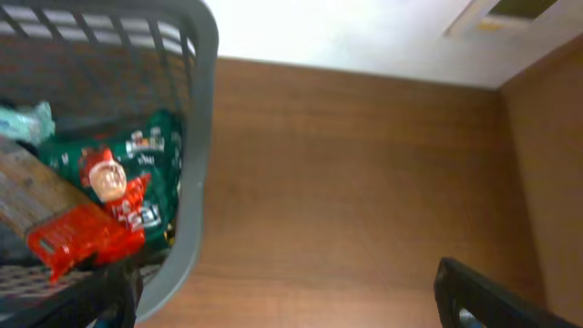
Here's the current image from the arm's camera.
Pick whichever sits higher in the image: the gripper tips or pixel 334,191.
pixel 334,191
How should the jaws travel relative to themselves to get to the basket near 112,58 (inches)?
left 9 inches / up 2 inches / forward 12 inches
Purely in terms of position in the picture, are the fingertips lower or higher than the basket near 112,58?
lower
